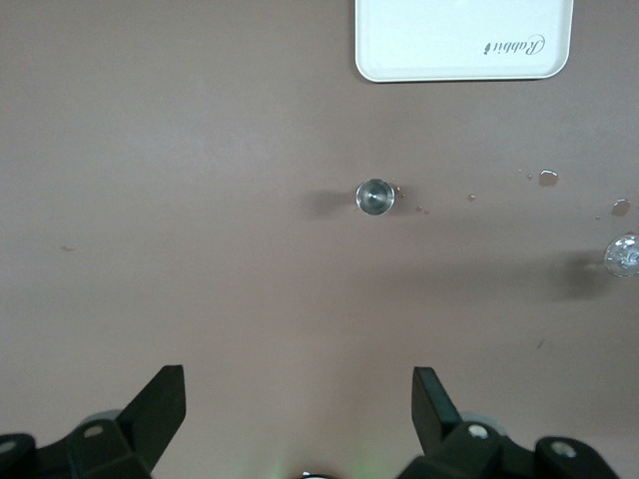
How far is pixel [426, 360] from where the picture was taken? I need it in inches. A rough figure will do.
26 in
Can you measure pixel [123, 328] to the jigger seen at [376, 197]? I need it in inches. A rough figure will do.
19 in
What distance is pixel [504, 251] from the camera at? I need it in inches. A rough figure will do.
24 in
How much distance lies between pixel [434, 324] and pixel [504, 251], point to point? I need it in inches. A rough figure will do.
6 in
